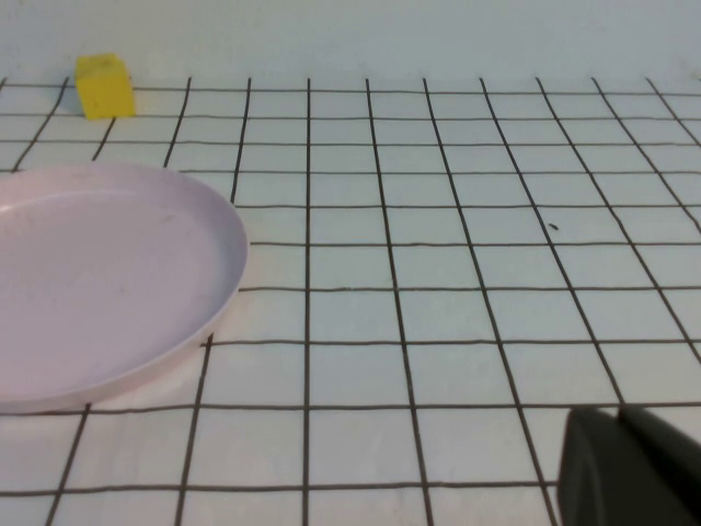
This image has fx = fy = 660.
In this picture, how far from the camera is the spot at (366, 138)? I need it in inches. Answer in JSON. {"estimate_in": 21.2}
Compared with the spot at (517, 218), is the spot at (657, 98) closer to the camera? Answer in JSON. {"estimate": false}
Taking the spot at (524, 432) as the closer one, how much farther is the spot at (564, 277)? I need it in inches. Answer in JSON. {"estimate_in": 3.4}
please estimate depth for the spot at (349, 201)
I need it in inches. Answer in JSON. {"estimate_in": 18.5}
